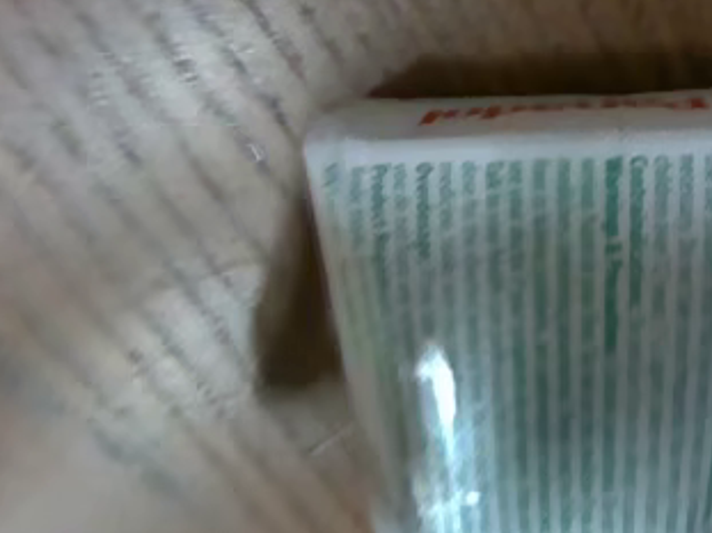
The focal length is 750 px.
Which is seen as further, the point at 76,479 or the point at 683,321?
the point at 76,479

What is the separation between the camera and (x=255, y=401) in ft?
0.383

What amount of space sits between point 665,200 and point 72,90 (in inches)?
2.95

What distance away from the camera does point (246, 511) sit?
0.417 ft

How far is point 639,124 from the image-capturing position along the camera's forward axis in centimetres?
6.5

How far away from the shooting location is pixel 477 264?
0.070m

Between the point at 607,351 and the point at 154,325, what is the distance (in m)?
0.070

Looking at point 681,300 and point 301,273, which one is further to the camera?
point 301,273

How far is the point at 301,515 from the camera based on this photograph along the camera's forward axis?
0.411ft

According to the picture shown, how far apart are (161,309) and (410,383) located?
0.163 ft

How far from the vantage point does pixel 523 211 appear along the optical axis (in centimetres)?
6.7

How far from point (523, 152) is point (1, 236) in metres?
0.080

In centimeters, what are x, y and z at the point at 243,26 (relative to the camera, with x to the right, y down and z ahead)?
(-1.3, -2.8, 9.3)

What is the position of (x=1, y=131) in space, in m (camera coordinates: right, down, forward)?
(-0.046, -0.017, 0.106)

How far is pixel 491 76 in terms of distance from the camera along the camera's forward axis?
3.52 inches

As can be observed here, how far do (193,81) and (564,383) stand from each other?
2.33 inches

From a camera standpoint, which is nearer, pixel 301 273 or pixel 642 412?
pixel 642 412

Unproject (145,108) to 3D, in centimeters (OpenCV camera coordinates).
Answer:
(-2.6, -2.0, 10.0)

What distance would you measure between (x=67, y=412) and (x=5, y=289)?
0.022m

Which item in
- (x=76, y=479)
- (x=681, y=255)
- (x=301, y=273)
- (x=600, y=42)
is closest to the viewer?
(x=681, y=255)

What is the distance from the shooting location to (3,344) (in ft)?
0.398

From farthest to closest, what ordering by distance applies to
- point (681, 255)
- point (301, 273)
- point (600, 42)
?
point (301, 273) → point (600, 42) → point (681, 255)

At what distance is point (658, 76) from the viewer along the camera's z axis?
0.085 metres
